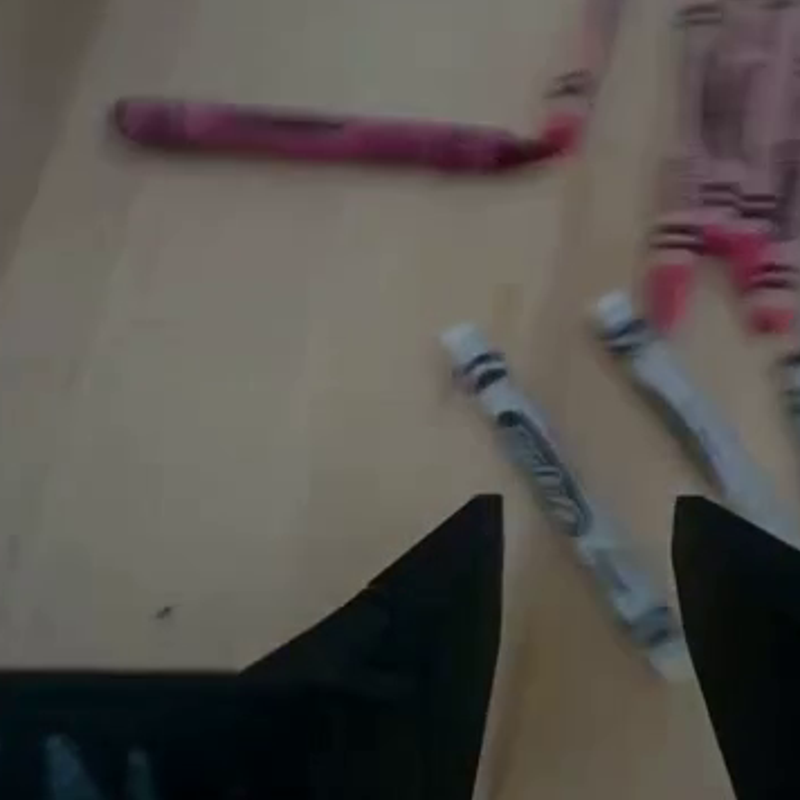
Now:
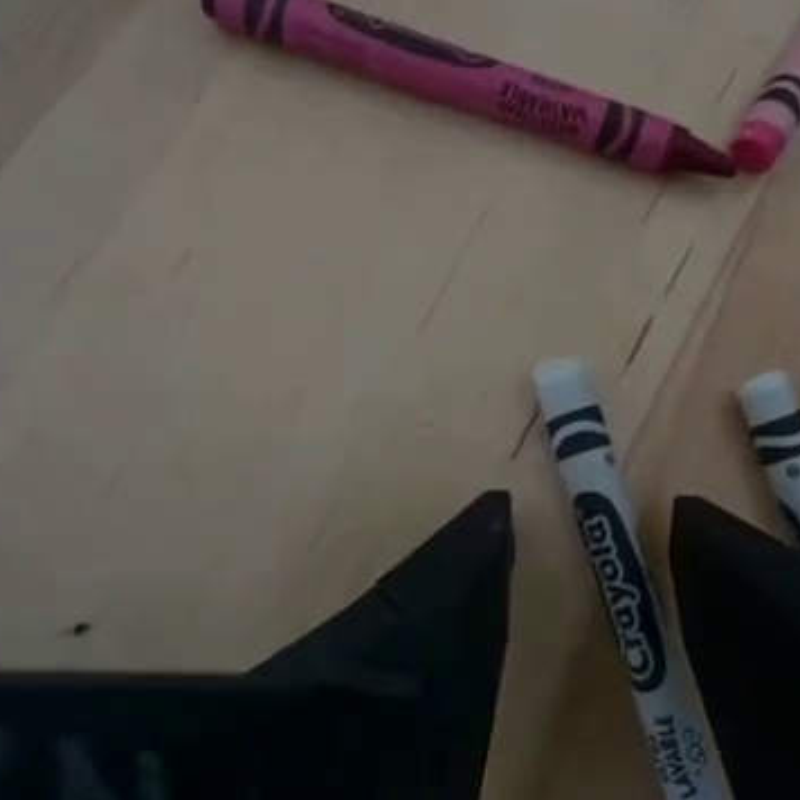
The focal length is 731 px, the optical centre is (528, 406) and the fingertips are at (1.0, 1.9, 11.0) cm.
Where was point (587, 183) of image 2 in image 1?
[440, 192]
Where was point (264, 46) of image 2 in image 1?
[167, 149]
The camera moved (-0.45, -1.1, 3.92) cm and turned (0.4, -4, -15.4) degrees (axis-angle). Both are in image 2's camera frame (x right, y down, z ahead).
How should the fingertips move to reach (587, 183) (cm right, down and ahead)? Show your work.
In image 1: (440, 192)
Lens distortion: small
With the camera's turn undone = (440, 192) rotated by (-0.4, 4, 15.4) degrees = (550, 189)
Parallax in x = 550 - 587 = -37 px
Pixels from centre = 550 - 528 = 22 px
Depth = (focal length · move right - pixels from centre · move ahead) / parallax = (731 · (-0.45) - 22 · 3.92) / (-37) = (-328.95 - 86.24) / (-37) = -415.19 / (-37) = 11.2 cm
Right of the camera = (x - centre x) · depth / focal length = (587 - 528) · 11.2 / 731 = 0.9 cm
Down from the camera = (y - centre y) · depth / focal length = (183 - 406) · 11.2 / 731 = -3.4 cm
Offset = (right, down, depth) - fingertips = (0.9, -3.4, 11.2) - (1.0, 1.9, 11.0) = (-0.1, -5.3, 0.2) cm
Would closing now pinch that exact spot? no
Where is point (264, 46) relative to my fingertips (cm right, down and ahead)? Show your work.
In image 1: (167, 149)
Lens distortion: small
With the camera's turn undone = (167, 149) rotated by (-0.4, 4, 15.4) degrees = (306, 84)
Parallax in x = 306 - 264 = 42 px
Pixels from centre = 306 - 528 = -222 px
Depth = (focal length · move right - pixels from centre · move ahead) / parallax = (731 · (-0.45) - (-222) · 3.92) / 42 = (-328.95 - (-870.24)) / 42 = 541.29 / 42 = 12.9 cm
Right of the camera = (x - centre x) · depth / focal length = (264 - 528) · 12.9 / 731 = -4.7 cm
Down from the camera = (y - centre y) · depth / focal length = (46 - 406) · 12.9 / 731 = -6.4 cm
Offset = (right, down, depth) - fingertips = (-4.7, -6.4, 12.9) - (1.0, 1.9, 11.0) = (-5.7, -8.3, 1.9) cm
Would closing now pinch that exact spot? no
